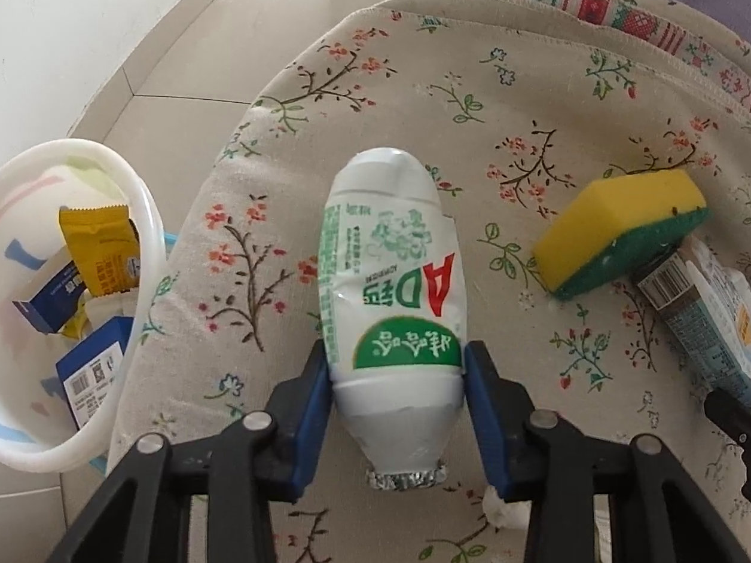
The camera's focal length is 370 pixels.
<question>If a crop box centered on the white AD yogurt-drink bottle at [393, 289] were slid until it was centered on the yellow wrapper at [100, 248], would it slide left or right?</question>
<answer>Left</answer>
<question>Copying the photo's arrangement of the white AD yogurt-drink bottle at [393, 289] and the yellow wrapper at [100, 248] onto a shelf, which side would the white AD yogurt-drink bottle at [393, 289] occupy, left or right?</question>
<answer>Right</answer>
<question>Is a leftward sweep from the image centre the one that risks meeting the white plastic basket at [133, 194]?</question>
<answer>Yes</answer>
